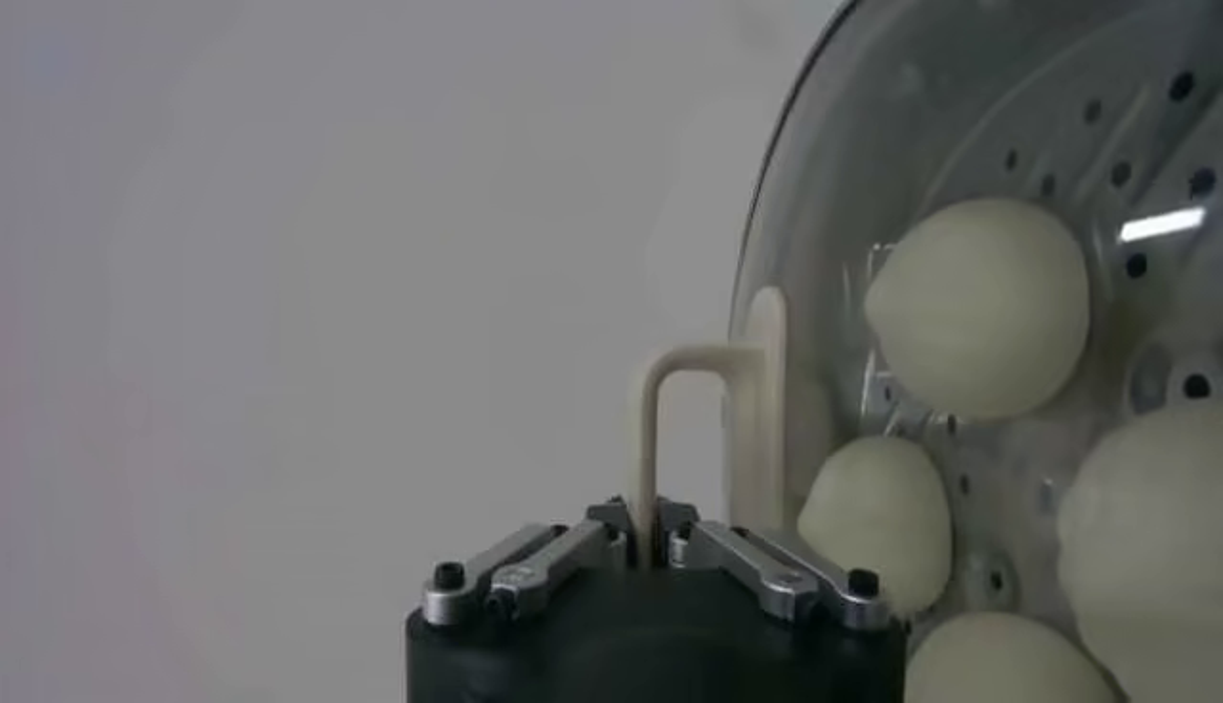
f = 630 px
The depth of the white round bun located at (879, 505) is 27 centimetres.
